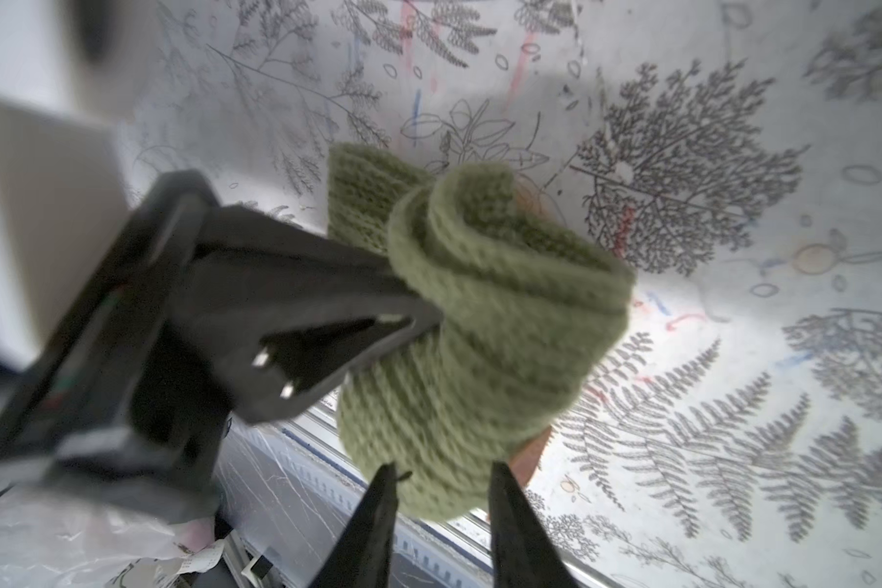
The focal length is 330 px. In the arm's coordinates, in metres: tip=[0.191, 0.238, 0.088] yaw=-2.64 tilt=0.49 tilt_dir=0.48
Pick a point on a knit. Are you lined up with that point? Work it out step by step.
Knit: at (441, 411)
Going straight down, the gripper lands at: (464, 444)
Error right in the image ≈ -0.011 m
Error up in the image ≈ 0.006 m
Image right, in the arm's axes = (cos(yaw), sin(yaw)) = (cos(-2.64), sin(-2.64)) = (-0.877, -0.481)
Image up, in the arm's axes = (-sin(yaw), cos(yaw)) = (0.481, -0.877)
Move = error right × image right + error up × image up = -0.011 × (-0.877, -0.481) + 0.006 × (0.481, -0.877) = (0.013, 0.000) m
Goal = tip + move = (0.191, 0.238) + (0.013, 0.000) = (0.204, 0.238) m
Distance to move = √(0.013² + 0.000²) = 0.013 m
Lined up (within 0.02 m)? 0.013 < 0.02, so yes
